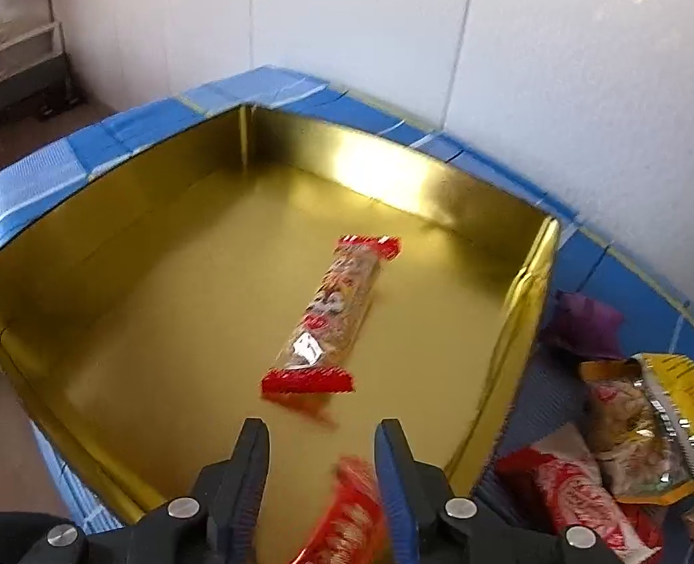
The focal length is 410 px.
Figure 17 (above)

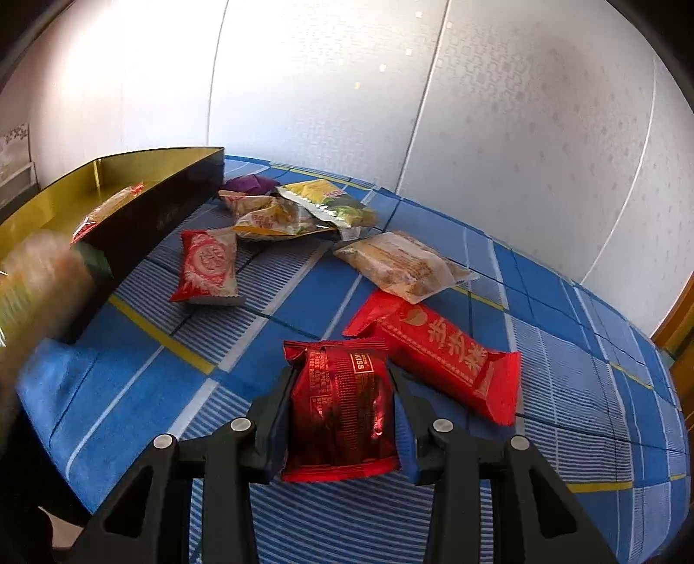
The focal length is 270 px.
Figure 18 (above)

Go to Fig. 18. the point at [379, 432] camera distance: 9 centimetres
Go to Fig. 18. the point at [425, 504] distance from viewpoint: 9 centimetres
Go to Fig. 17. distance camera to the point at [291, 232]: 29 centimetres
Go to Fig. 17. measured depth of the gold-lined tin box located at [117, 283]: 24 centimetres
